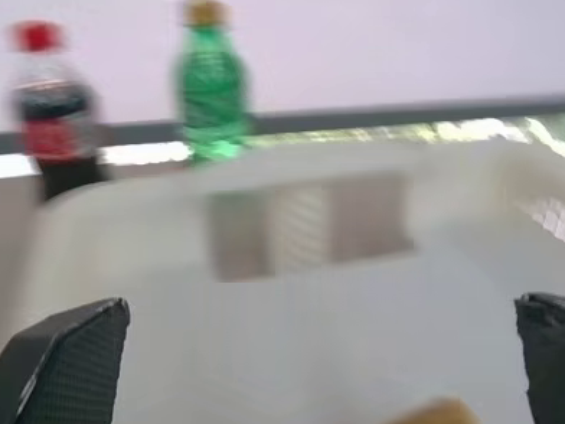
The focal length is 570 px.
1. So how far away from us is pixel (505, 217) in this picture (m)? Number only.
0.341
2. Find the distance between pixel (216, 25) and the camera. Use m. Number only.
0.463
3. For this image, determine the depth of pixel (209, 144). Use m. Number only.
0.490
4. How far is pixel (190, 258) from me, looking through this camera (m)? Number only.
0.289
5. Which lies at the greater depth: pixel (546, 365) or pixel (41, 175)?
pixel (41, 175)
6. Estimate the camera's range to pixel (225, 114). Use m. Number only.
0.474
